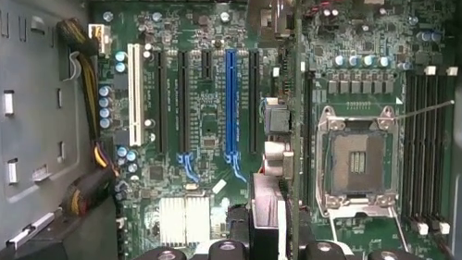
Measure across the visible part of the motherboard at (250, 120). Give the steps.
True size ≈ 31.2 cm
Endpoints: (100, 120), (447, 121)
Size in pixels = √((447 - 100)² + (121 - 120)²) = 347 px
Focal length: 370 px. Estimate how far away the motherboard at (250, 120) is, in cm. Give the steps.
Depth = focal length · true size / size in pixels = 370 · 31.2 / 347 = 33.3 cm
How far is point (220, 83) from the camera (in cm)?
32.1
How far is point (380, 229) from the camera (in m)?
0.34
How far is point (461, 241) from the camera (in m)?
0.33
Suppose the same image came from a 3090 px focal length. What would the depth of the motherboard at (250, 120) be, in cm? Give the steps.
Depth = focal length · true size / size in pixels = 3090 · 31.2 / 347 = 277.8 cm
